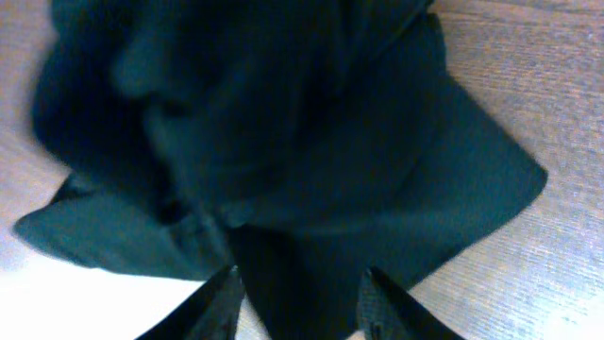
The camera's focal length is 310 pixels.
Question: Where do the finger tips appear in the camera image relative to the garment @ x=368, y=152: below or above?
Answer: below

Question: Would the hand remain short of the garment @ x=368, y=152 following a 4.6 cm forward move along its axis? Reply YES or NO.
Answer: YES

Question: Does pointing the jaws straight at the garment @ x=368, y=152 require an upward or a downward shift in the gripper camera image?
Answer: up

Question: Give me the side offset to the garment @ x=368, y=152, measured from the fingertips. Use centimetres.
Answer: right 3.2 cm

